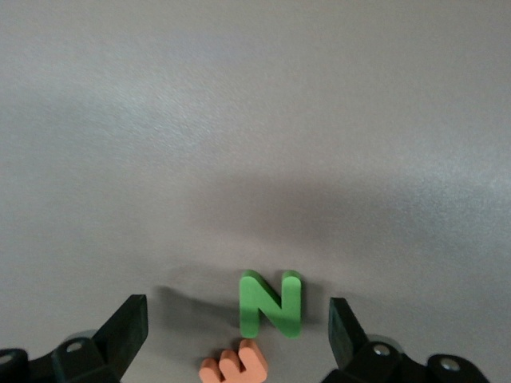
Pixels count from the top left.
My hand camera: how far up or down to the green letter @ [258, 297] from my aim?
0.5 in up
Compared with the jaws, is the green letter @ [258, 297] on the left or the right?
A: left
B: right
B: right
